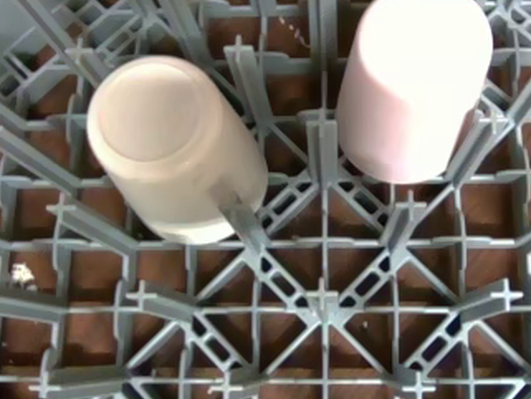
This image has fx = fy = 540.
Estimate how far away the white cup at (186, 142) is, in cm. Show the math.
Physical span ~ 6.0 cm
Edge pixels: (121, 192), (231, 108)
Span in pixels = sqrt((231 - 121)**2 + (192 - 108)**2) = 138 px
Distance from the camera = focal length * physical span / span in pixels = 540 * 6.0 / 138 = 23.5 cm
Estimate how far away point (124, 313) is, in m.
0.297
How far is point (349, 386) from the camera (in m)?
0.296
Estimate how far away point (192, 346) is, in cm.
29.8
